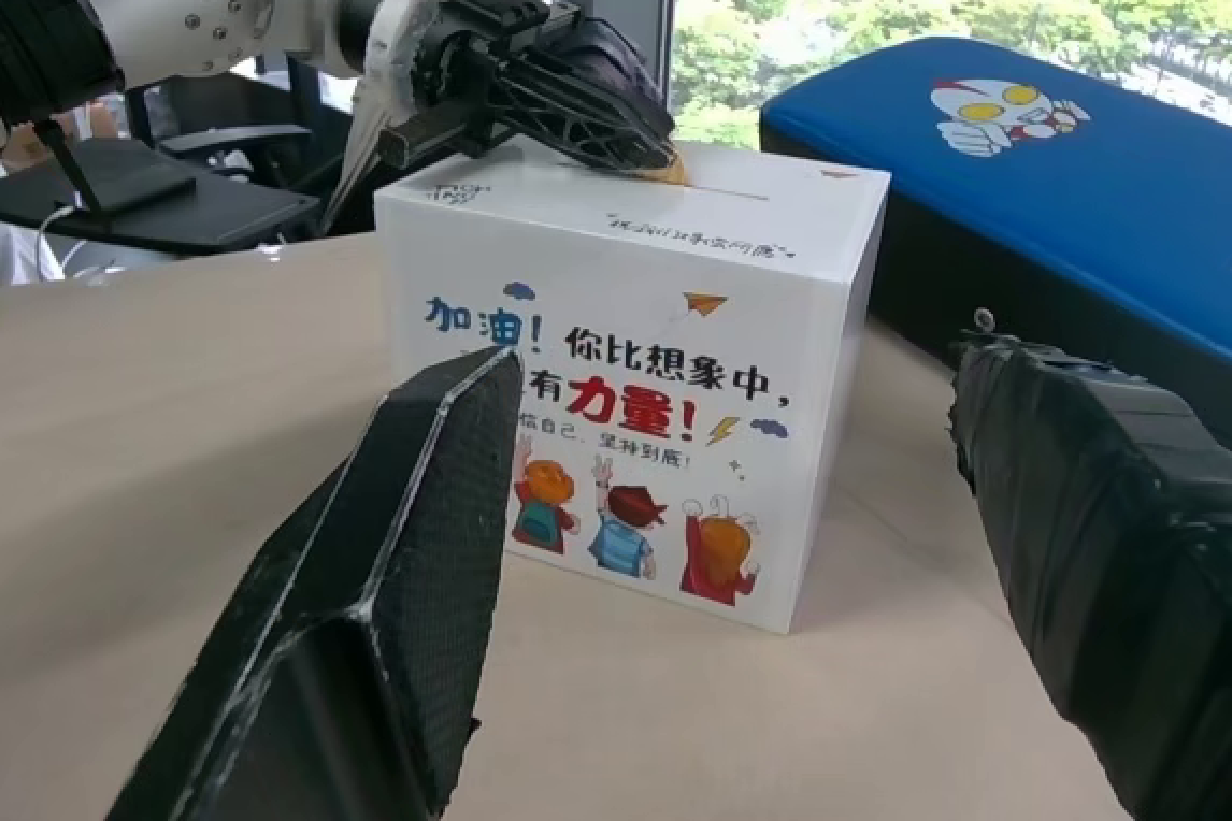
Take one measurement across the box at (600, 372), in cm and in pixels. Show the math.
Real span ~ 14.9 cm
Edge pixels: (566, 568), (634, 179)
Span in the image = sqrt((634 - 566)**2 + (568 - 179)**2) = 395 px
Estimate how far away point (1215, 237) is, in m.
0.363
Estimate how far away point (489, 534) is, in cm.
8.8
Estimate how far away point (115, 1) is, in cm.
30.0
